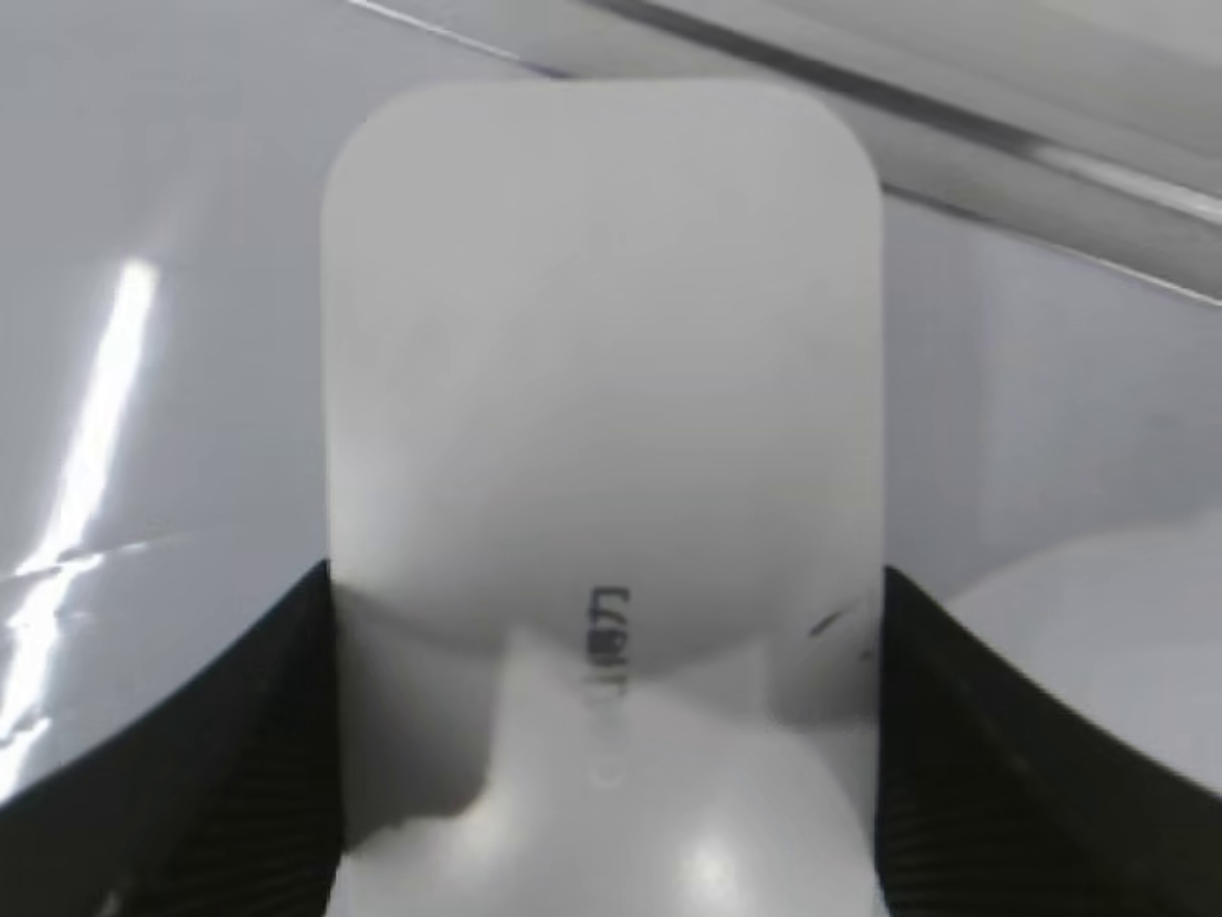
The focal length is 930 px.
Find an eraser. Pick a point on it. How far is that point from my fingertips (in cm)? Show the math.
Where the fingertips would meet: at (606, 620), depth ~ 12.1 cm
Eraser: at (600, 381), depth ~ 10.0 cm
Forward = object depth - fingertip depth = 10.0 - 12.1 = -2.1 cm
Right of the fingertips ~ 0.0 cm
Down from the fingertips ~ -3.0 cm
Distance = sqrt(forward**2 + right**2 + down**2) = sqrt((-2.1)**2 + 0.0**2 + (-3.0)**2) = 3.7 cm
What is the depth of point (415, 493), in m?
0.101
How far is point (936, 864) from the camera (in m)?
0.085
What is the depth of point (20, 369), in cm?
13.7
